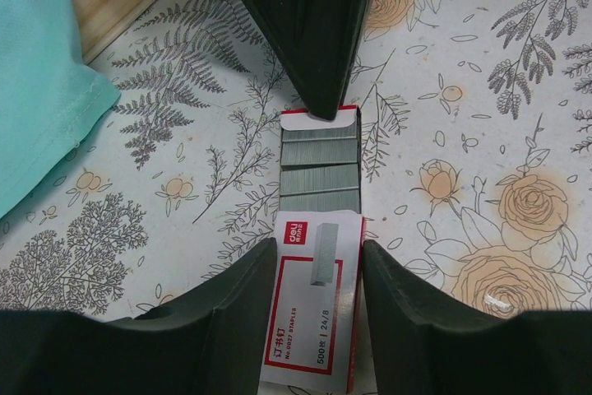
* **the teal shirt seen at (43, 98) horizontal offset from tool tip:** left 151 mm
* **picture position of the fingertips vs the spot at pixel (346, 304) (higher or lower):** higher
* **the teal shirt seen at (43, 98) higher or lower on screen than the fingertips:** higher
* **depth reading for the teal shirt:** 189 mm
